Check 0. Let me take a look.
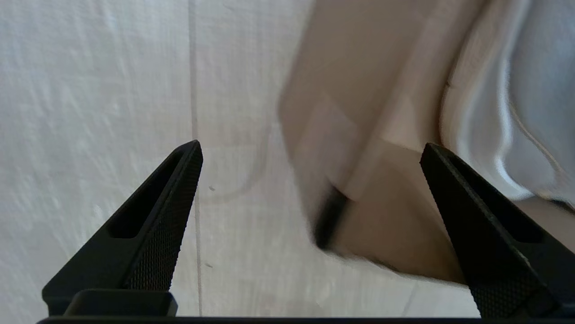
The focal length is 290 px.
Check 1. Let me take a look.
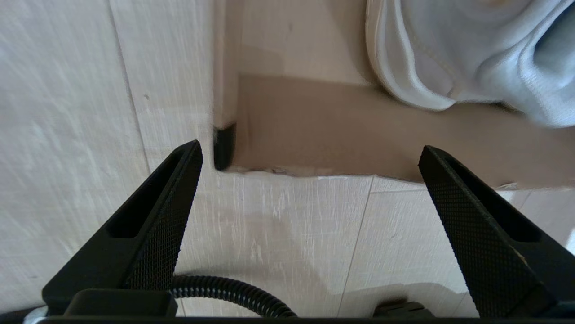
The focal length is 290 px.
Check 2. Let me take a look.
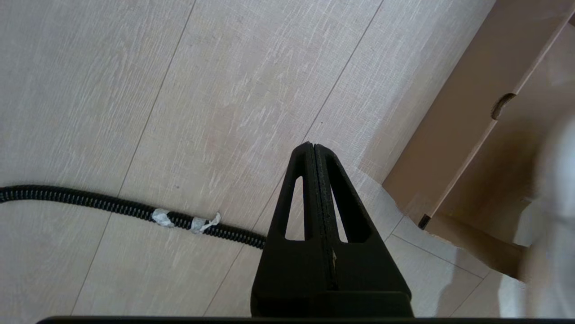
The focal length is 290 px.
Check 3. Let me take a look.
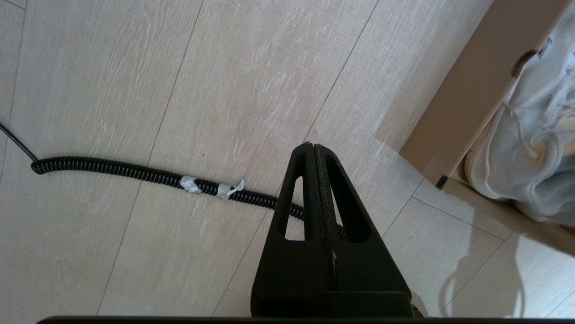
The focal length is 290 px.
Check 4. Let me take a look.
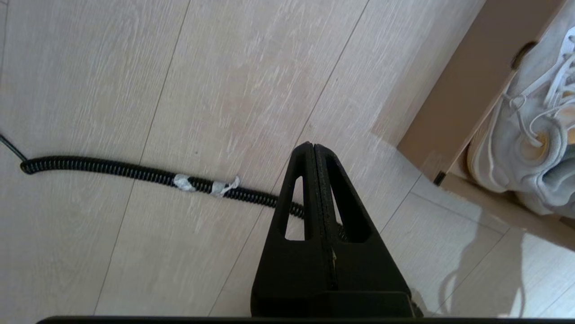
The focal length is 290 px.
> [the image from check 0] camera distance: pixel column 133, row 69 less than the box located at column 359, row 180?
Yep
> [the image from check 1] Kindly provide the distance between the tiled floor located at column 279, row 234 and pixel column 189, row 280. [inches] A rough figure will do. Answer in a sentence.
The estimated distance from pixel column 189, row 280 to the tiled floor located at column 279, row 234 is 4 inches.
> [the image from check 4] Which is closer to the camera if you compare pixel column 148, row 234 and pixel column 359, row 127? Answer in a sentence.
Weighing pixel column 148, row 234 against pixel column 359, row 127 for camera distance, the nearer is pixel column 359, row 127.
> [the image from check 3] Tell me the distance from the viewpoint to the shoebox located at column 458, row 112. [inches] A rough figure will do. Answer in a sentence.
Relative to the camera, the shoebox located at column 458, row 112 sits at a depth of 13 inches.
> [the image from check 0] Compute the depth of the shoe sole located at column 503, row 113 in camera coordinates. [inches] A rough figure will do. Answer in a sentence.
Measured from the camera, the shoe sole located at column 503, row 113 is 7 inches away.
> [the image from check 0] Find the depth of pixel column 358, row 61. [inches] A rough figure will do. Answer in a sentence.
The z-distance from the camera to pixel column 358, row 61 is 7 inches.
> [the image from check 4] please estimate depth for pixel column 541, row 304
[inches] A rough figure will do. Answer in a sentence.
The distance between the camera and pixel column 541, row 304 comes out to 21 inches.
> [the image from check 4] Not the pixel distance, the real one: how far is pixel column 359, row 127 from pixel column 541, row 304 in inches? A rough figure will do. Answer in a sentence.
Pixel column 541, row 304 lies at a distance from pixel column 359, row 127 of about 20 inches.
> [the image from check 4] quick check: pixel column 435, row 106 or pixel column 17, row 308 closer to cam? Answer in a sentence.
Of pixel column 17, row 308 and pixel column 435, row 106, the one nearer the lens is pixel column 435, row 106.
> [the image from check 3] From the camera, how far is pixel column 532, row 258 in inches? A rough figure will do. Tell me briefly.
The scene depth at pixel column 532, row 258 is 20 inches.
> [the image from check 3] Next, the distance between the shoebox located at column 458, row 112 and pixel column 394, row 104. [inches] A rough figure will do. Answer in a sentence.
The actual distance between the shoebox located at column 458, row 112 and pixel column 394, row 104 is close to 3 inches.
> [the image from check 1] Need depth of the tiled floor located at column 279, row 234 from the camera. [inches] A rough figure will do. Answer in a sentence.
The tiled floor located at column 279, row 234 sits 11 inches from the camera.
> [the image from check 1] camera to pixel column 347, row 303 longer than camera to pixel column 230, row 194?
Yep
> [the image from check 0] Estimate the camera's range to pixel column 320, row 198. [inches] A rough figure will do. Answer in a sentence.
Along the camera's viewing axis, pixel column 320, row 198 is 8 inches out.
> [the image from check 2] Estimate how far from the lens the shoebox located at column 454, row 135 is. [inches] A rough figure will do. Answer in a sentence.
From where the picture was taken, the shoebox located at column 454, row 135 is about 13 inches away.
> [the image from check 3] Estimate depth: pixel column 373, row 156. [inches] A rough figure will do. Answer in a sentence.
Judging by eye, pixel column 373, row 156 is 17 inches from the camera.
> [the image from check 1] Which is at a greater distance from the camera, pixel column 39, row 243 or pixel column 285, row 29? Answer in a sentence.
From the camera's viewpoint, the farther of pixel column 39, row 243 and pixel column 285, row 29 is pixel column 39, row 243.
